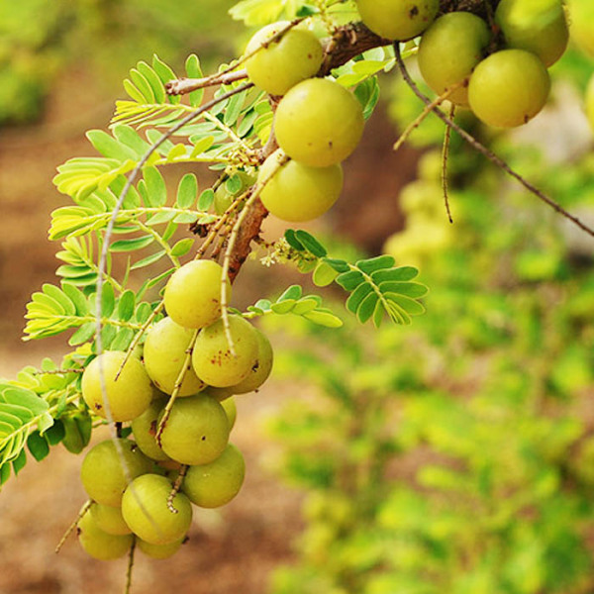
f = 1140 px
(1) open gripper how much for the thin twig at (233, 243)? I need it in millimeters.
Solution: about 2 millimetres
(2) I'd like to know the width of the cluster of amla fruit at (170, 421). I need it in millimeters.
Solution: about 70 millimetres
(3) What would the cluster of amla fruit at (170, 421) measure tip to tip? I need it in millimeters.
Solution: about 126 millimetres
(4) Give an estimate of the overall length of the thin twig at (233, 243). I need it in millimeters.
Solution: about 76 millimetres
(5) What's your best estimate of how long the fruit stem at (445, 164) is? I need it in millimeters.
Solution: about 47 millimetres
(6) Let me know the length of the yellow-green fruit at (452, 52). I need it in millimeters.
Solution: about 32 millimetres
